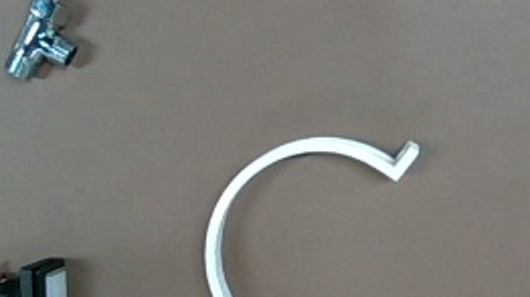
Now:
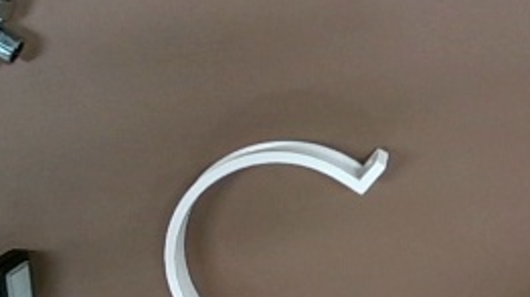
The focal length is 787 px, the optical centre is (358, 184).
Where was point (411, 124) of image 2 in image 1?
[438, 118]
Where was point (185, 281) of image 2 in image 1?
[223, 282]
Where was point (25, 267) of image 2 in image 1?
[62, 272]
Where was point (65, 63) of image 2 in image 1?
[115, 68]
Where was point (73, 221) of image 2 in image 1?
[113, 224]
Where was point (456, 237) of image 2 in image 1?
[483, 227]
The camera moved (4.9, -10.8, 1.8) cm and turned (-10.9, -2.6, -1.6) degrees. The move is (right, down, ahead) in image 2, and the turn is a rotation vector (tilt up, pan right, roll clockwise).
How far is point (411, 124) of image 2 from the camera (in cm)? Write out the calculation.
Match in image 1: (438, 118)
Lens distortion: small
Without the rotation = (438, 118) rotated by (10.9, 2.6, 1.6) degrees = (482, -35)
Parallax in y = -35 - 124 = -159 px
Pixels from centre = -35 - 184 = -219 px
Depth = (focal length * move down - pixels from centre * move ahead) / parallax = (787 * (-10.8) - (-219) * 1.8) / (-159) = (-8499.6 - (-394.2)) / (-159) = -8105.4 / (-159) = 51.0 cm
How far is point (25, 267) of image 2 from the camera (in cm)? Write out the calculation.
Match in image 1: (62, 272)
Lens distortion: small
Without the rotation = (62, 272) rotated by (10.9, 2.6, 1.6) degrees = (103, 114)
Parallax in y = 114 - 267 = -153 px
Pixels from centre = 114 - 184 = -70 px
Depth = (focal length * move down - pixels from centre * move ahead) / parallax = (787 * (-10.8) - (-70) * 1.8) / (-153) = (-8499.6 - (-126)) / (-153) = -8373.6 / (-153) = 54.7 cm
